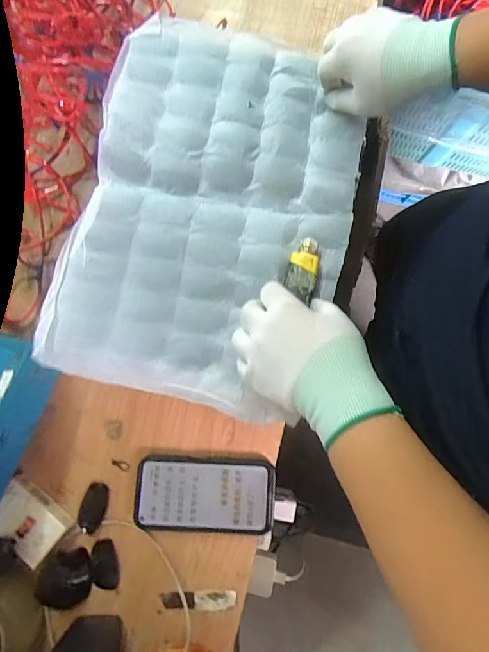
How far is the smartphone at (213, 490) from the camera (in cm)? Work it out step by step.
Edge pixels: (135, 490), (274, 498)
True size across the view ≈ 16.7 cm
Size in the image = √((274 - 135)² + (498 - 490)²) = 139 px
Focal length ≈ 400 px
Depth = focal length · true size / size in the image = 400 · 16.7 / 139 = 48.1 cm
